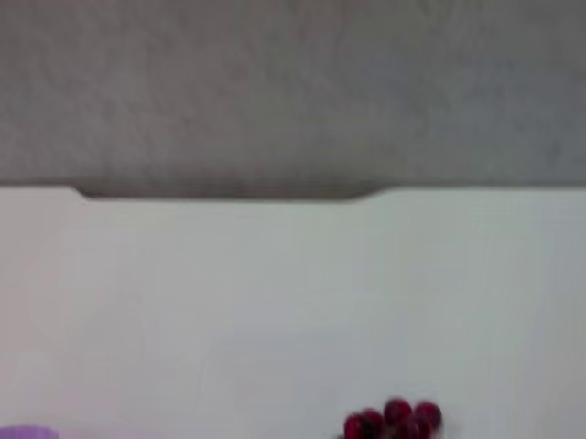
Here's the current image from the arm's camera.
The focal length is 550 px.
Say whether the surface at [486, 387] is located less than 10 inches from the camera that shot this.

nope

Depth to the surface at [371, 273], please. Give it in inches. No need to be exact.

19 inches

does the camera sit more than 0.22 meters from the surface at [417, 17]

yep

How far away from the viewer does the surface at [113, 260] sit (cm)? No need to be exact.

57 centimeters

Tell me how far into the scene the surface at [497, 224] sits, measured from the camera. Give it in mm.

501 millimeters

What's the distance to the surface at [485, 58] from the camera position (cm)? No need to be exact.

46 centimeters

